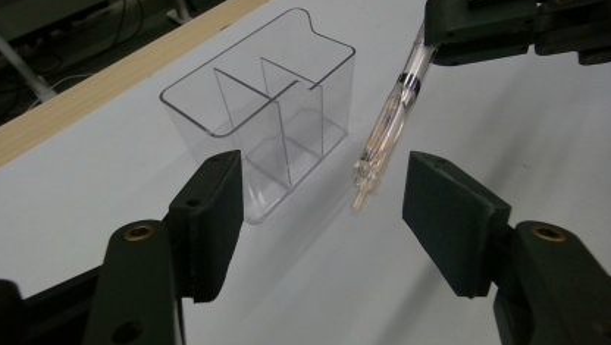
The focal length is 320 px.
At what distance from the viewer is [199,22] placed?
1.548 ft

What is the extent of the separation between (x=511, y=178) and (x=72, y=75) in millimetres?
1758

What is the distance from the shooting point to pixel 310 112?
22.2cm

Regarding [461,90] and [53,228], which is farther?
[461,90]

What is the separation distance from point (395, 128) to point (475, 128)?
19.9 centimetres

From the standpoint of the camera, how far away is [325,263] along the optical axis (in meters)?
0.23

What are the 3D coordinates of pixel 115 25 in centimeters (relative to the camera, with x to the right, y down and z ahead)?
(-100.7, -77.8, 166.9)

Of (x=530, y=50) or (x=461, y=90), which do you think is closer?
(x=461, y=90)

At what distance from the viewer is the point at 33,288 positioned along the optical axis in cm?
22.7

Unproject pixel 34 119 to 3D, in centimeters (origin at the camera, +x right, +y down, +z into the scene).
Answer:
(-31.4, -6.1, 36.5)

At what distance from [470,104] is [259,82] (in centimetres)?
21.1

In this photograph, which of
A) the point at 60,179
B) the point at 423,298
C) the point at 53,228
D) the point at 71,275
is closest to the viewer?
the point at 423,298

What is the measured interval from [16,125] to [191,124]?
0.33m

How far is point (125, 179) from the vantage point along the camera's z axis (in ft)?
0.92

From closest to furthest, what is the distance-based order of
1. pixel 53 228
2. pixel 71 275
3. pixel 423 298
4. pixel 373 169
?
pixel 373 169 < pixel 423 298 < pixel 71 275 < pixel 53 228

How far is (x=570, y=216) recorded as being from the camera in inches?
9.46

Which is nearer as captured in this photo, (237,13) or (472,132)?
(472,132)

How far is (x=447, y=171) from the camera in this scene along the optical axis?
0.293ft

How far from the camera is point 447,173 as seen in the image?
88mm

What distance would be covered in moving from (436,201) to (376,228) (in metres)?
0.16

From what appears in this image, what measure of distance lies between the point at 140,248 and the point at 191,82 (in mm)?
159

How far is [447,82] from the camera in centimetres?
33.8

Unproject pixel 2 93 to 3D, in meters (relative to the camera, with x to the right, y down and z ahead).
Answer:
(-1.366, -0.357, 1.422)
